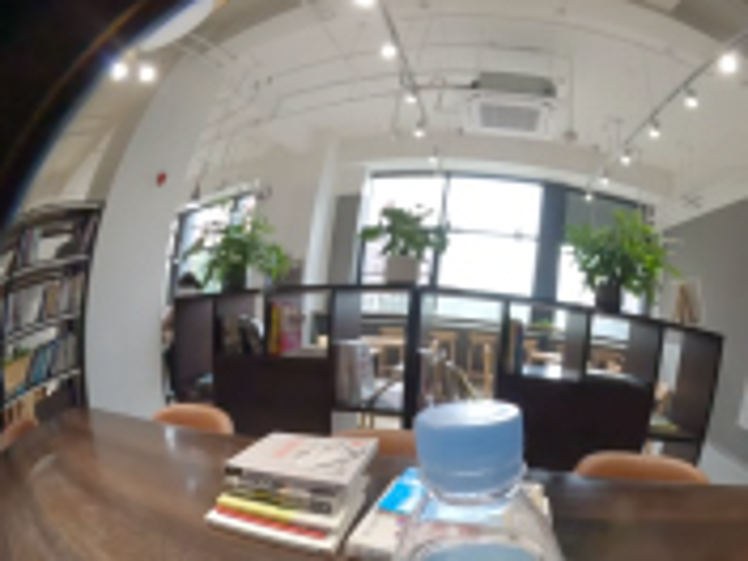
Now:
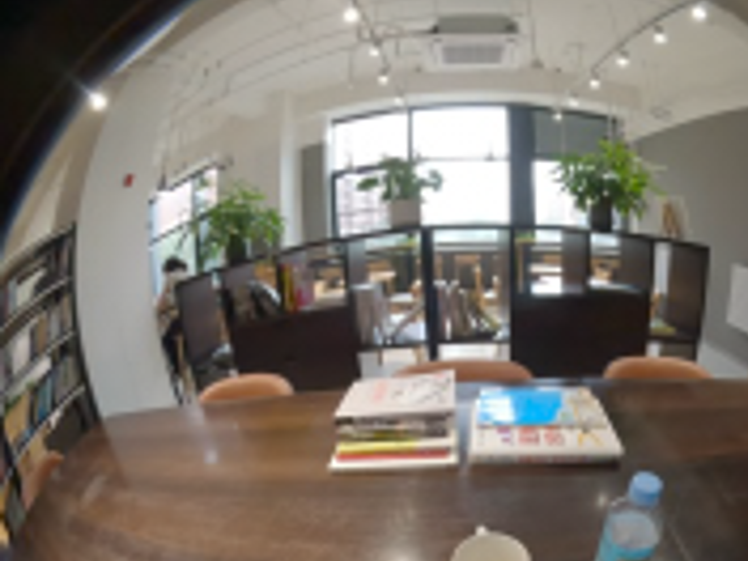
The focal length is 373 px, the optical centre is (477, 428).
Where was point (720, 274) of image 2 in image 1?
[734, 370]
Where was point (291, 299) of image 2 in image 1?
[276, 341]
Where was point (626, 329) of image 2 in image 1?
[622, 423]
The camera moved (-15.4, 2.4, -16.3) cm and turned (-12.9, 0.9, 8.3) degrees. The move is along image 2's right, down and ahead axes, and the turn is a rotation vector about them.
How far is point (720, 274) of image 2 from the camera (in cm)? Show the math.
Match in image 1: (734, 370)
Lens distortion: too large to triangulate
Estimated depth ≈ 343.7 cm
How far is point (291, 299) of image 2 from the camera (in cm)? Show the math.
Match in image 1: (276, 341)
Lens distortion: too large to triangulate
Estimated depth ≈ 162.3 cm
